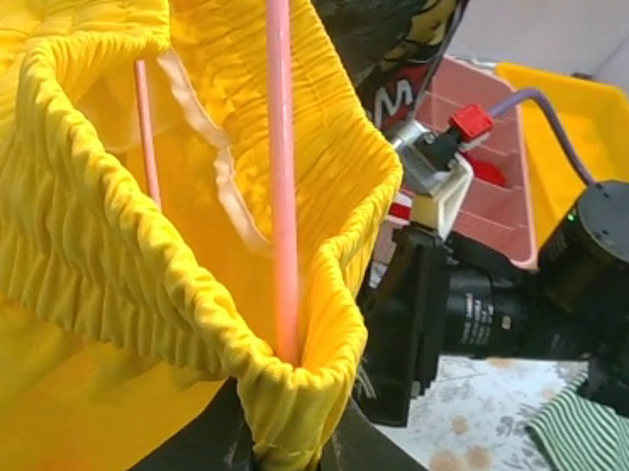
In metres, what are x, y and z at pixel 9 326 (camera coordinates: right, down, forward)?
(-0.072, 0.021, 0.152)

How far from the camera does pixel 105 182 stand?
0.400 feet

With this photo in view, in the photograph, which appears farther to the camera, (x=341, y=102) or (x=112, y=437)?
(x=341, y=102)

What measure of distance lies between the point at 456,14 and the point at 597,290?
205 mm

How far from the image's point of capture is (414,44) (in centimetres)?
45.9

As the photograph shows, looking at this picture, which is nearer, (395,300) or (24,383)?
(24,383)

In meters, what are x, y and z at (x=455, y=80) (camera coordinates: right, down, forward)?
(0.183, -0.200, 0.896)

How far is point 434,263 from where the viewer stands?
337mm

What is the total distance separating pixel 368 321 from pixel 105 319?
219mm

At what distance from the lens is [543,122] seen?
1048 mm

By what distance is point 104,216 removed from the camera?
0.405 feet

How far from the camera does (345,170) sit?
195 mm

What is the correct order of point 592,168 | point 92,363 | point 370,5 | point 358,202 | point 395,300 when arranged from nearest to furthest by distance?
1. point 92,363
2. point 358,202
3. point 395,300
4. point 370,5
5. point 592,168

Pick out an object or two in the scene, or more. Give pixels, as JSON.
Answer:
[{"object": "hanger", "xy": [275, 107]}]

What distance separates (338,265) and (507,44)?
41.48 inches

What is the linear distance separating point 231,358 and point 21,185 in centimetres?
7.0

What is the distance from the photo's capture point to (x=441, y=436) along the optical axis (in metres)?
0.668

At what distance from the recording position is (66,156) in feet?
0.420
